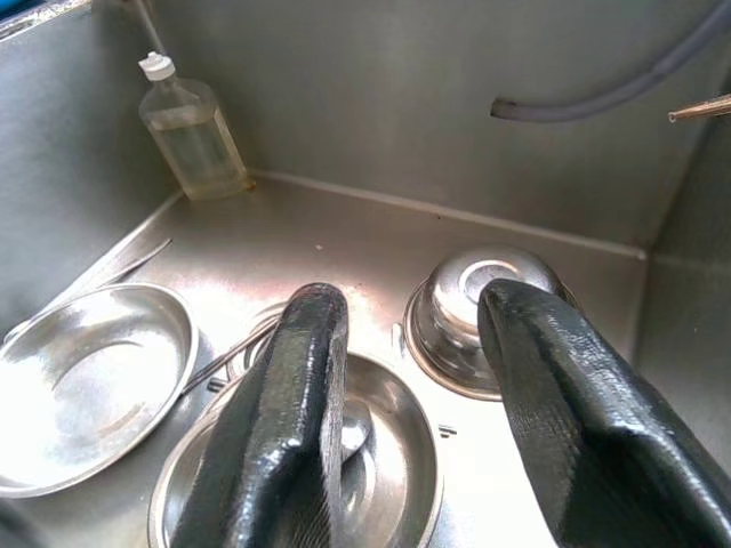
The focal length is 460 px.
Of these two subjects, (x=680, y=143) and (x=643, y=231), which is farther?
(x=643, y=231)

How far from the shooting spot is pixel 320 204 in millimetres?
525

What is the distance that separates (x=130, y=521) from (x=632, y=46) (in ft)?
1.534

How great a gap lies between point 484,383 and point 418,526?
122mm

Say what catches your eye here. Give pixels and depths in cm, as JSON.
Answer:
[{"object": "bottle", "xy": [192, 133], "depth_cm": 50.4}]

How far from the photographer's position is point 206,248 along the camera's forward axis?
50.9cm

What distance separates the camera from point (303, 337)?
0.234ft

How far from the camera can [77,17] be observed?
0.429 m

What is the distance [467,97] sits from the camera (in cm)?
37.4

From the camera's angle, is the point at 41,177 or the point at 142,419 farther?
the point at 41,177

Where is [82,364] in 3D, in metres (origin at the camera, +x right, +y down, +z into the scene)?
(-0.260, 0.090, 0.419)

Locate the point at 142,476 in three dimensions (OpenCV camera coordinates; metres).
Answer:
(-0.167, 0.157, 0.341)

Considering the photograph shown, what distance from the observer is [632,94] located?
30.9cm

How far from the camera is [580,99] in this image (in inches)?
13.00

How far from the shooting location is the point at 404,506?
0.957 ft

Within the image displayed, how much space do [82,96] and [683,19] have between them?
0.501 meters

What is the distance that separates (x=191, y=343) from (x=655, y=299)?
0.369 m

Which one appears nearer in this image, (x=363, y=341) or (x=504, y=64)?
(x=504, y=64)
